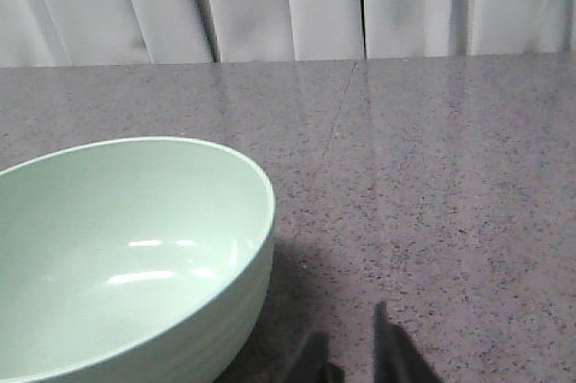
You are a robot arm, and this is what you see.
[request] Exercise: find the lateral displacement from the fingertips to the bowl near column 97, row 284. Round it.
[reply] My estimate is 16 cm left.
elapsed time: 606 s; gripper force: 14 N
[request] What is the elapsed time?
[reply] The elapsed time is 606 s.
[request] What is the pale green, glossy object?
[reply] It is a bowl.
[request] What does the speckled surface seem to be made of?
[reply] Granite or similar stone
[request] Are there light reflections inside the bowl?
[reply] Yes, there are bright reflections inside it.
